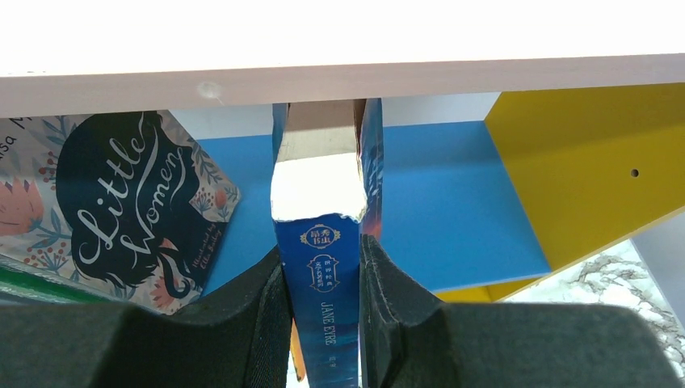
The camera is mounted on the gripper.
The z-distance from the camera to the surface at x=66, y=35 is 0.082 m.
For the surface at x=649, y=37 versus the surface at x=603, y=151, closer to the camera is the surface at x=649, y=37.
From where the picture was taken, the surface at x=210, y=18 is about 0.089 m away.
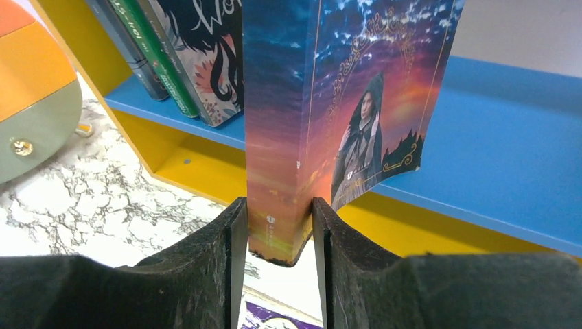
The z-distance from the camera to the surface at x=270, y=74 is 0.100 m.
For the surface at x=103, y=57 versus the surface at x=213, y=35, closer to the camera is the surface at x=213, y=35.
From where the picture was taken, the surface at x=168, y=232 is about 0.366 m away.
